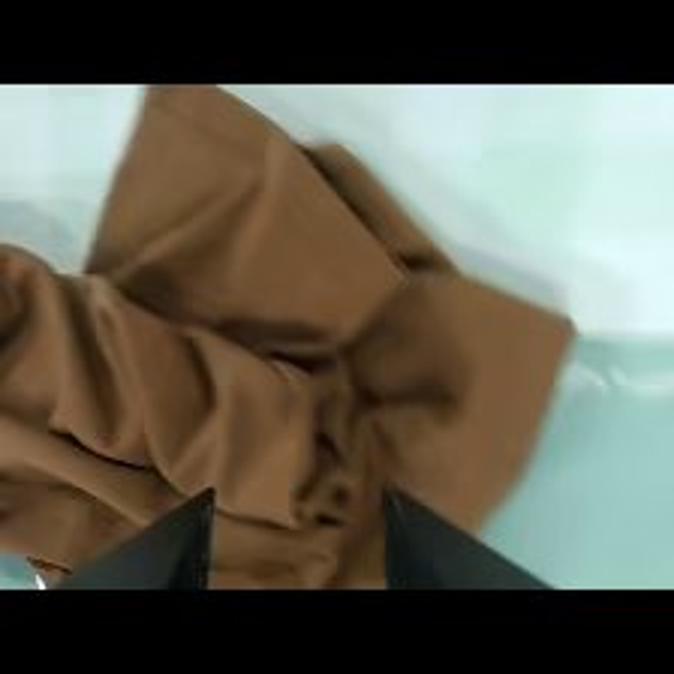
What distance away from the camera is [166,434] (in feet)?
1.076

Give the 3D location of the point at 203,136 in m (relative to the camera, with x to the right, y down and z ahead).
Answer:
(-0.042, -0.112, 0.326)

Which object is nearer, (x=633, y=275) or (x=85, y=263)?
(x=633, y=275)

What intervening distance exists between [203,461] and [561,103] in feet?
0.708

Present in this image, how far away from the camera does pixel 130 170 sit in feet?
1.142

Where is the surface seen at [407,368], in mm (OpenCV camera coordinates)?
(51, -3, 307)

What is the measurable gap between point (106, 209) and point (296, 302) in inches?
4.66

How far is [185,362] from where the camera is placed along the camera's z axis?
330 millimetres

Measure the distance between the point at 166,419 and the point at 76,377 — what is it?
0.182ft

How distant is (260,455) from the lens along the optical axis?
1.042 ft

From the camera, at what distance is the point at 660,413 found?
0.270 m

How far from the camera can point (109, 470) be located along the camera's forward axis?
35.6cm

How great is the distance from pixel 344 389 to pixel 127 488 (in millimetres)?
125

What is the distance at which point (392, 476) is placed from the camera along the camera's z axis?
1.028 ft

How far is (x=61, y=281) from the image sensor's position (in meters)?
0.352

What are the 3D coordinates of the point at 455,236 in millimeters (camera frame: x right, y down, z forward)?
(70, -60, 298)

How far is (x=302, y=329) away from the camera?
0.322 meters

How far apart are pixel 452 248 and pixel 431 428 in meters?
0.079

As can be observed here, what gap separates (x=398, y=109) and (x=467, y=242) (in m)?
0.066
